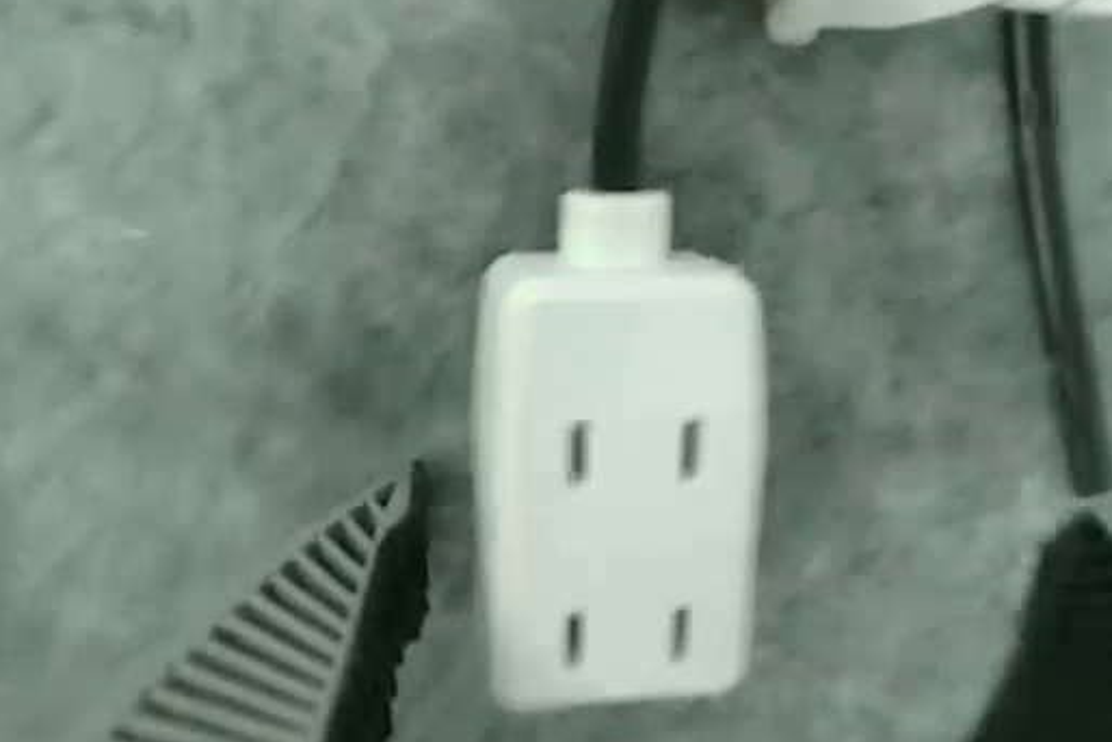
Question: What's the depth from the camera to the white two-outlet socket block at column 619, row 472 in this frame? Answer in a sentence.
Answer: Along the camera's viewing axis, the white two-outlet socket block at column 619, row 472 is 103 millimeters out.

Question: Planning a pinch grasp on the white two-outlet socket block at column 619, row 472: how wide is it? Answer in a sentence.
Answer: The estimated width of the white two-outlet socket block at column 619, row 472 is 31 millimeters.

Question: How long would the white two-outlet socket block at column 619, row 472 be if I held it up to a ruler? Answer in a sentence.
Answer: The overall length of the white two-outlet socket block at column 619, row 472 works out to 56 millimeters.

